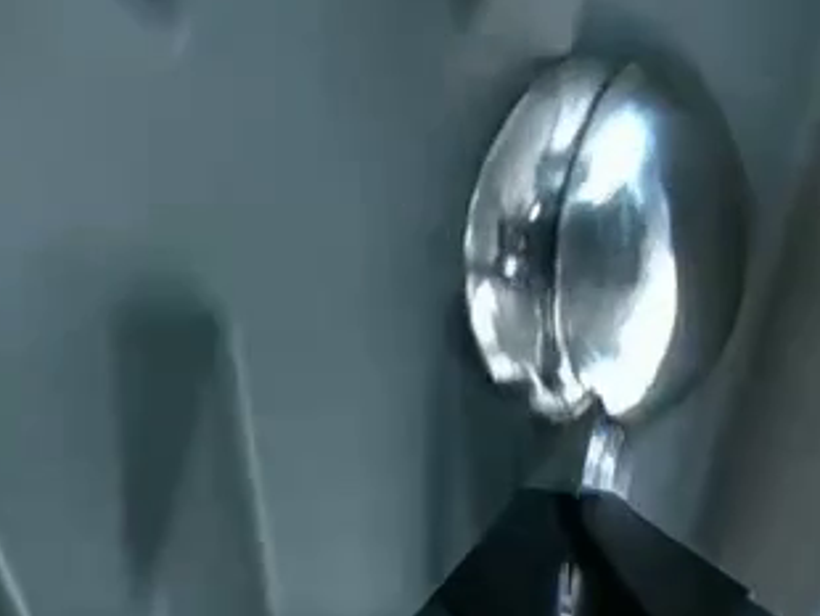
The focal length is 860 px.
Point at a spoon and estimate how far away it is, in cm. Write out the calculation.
Location: (572, 265)
Edges: (528, 402), (685, 88)
Span in pixels = sqrt((685 - 528)^2 + (402 - 88)^2) = 351 px
Actual span ≈ 6.0 cm
Depth = focal length * actual span / span in pixels = 860 * 6.0 / 351 = 14.7 cm
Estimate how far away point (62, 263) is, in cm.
14.3
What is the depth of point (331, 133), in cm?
13.5
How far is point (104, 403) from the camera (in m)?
0.161
